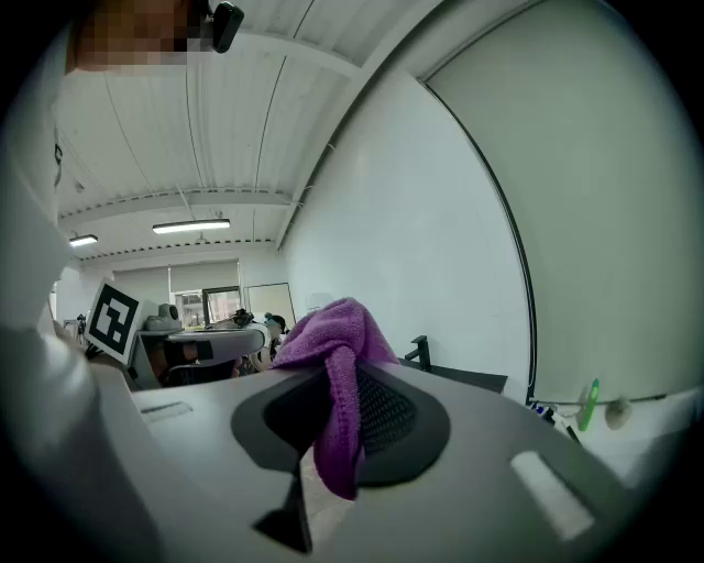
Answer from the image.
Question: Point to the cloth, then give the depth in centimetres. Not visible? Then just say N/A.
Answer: (332, 375), 8 cm

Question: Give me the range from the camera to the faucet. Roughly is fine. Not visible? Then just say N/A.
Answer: 81 cm.

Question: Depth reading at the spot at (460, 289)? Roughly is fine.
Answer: 70 cm.

